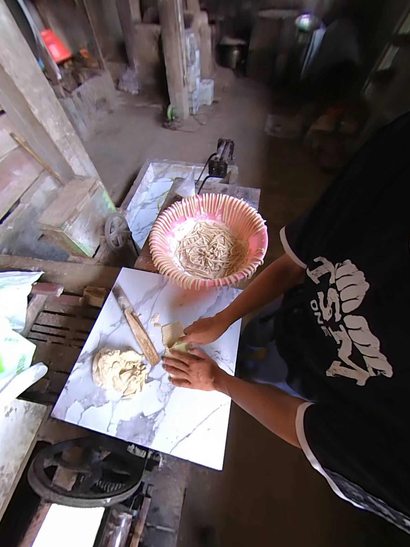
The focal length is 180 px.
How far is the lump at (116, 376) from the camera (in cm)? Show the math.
Edges: (91, 373), (147, 373)
Real size: about 16.6 cm
Size in pixels = 147 - 91 = 56 px
Depth = focal length * real size / size in pixels = 180 * 16.6 / 56 = 53.4 cm
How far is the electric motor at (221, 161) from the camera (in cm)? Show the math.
Edges: (229, 139), (213, 177)
Real size: about 16.4 cm
Size in pixels = sqrt((229 - 213)^2 + (177 - 139)^2) = 41 px
Depth = focal length * real size / size in pixels = 180 * 16.4 / 41 = 72.0 cm
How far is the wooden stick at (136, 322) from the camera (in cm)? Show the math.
Edges: (113, 285), (156, 364)
Real size: about 30.1 cm
Size in pixels = sqrt((156 - 113)^2 + (364 - 285)^2) = 90 px
Depth = focal length * real size / size in pixels = 180 * 30.1 / 90 = 60.2 cm
